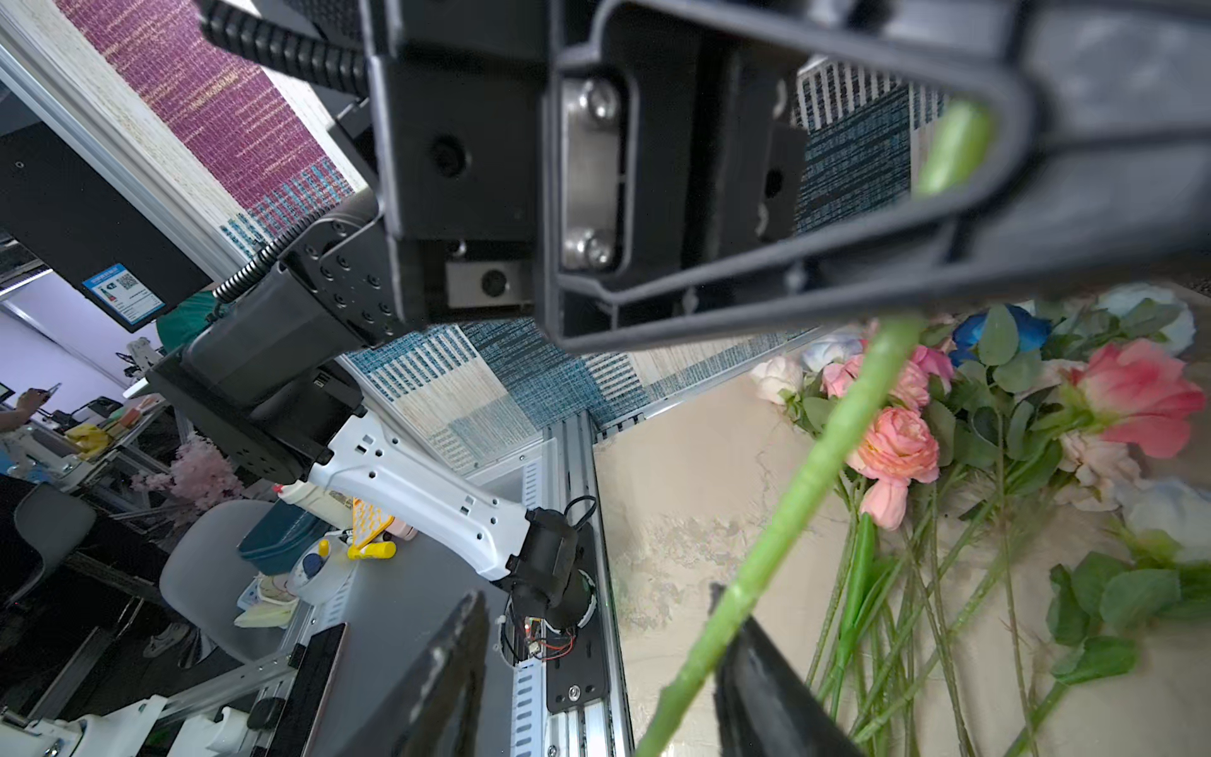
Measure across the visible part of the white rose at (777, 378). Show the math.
True size ≈ 6.1 cm
Edge pixels: (758, 396), (794, 363)
Apparent size = √((794 - 758)² + (396 - 363)²) = 49 px
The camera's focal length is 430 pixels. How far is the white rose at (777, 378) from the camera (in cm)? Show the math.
Distance from the camera = focal length · true size / apparent size = 430 · 6.1 / 49 = 53.5 cm
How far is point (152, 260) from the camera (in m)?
0.584
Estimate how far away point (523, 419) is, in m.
0.769
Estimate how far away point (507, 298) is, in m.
0.101
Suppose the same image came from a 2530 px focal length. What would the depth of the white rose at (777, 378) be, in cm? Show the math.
Distance from the camera = focal length · true size / apparent size = 2530 · 6.1 / 49 = 315.0 cm
